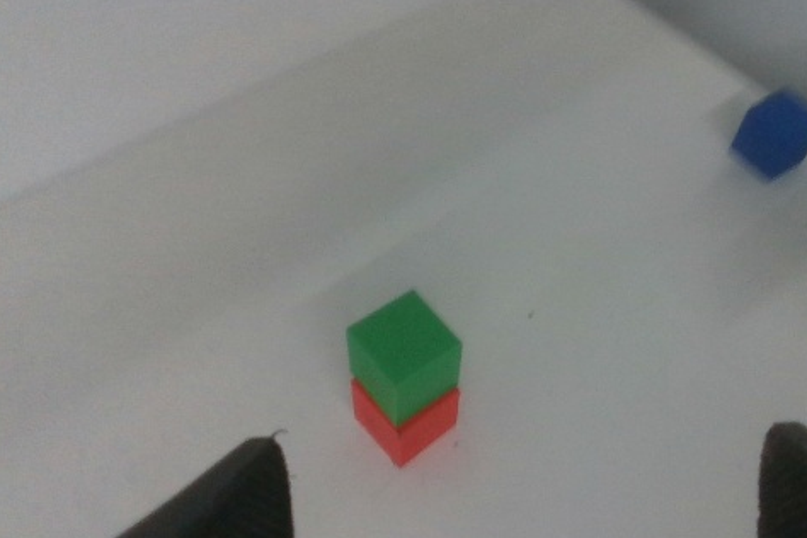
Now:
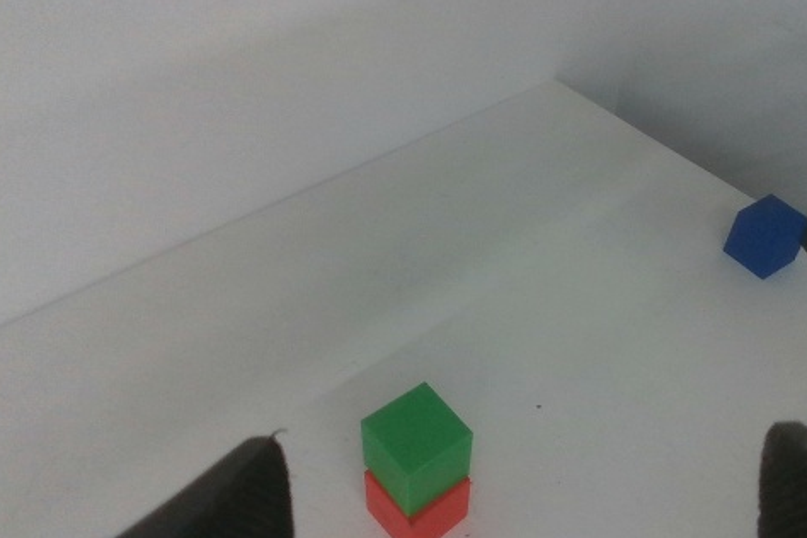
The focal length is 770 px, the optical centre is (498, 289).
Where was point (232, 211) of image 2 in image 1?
[208, 98]
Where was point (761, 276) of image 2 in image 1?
[770, 177]
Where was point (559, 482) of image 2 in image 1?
[551, 391]
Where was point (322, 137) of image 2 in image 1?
[304, 16]
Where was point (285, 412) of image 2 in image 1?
[271, 318]
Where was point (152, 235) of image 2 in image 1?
[122, 122]
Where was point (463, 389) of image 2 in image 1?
[455, 293]
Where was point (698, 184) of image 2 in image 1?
[709, 77]
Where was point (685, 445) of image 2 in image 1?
[682, 355]
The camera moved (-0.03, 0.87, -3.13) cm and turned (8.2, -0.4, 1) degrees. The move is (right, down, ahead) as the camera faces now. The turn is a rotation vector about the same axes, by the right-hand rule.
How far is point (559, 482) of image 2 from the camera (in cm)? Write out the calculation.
In image 1: (551, 391)
Lens distortion: small
Without the rotation = (551, 391) rotated by (-8.2, 0.4, -1) degrees = (561, 505)
Shift in y = 505 - 482 = 23 px
Pixels from centre = 505 - 289 = 216 px
Depth = (focal length * move down - pixels from centre * move ahead) / shift = (770 * 0.87 - 216 * (-3.13)) / 23 = (669.9 - (-676.08)) / 23 = 1345.98 / 23 = 58.5 cm
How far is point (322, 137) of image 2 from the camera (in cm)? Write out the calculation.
In image 1: (304, 16)
Lens distortion: small
Without the rotation = (304, 16) rotated by (-8.2, 0.4, -1) degrees = (313, 138)
Shift in x = 313 - 322 = -9 px, too small to triangulate
Depth ~ 76.8 cm
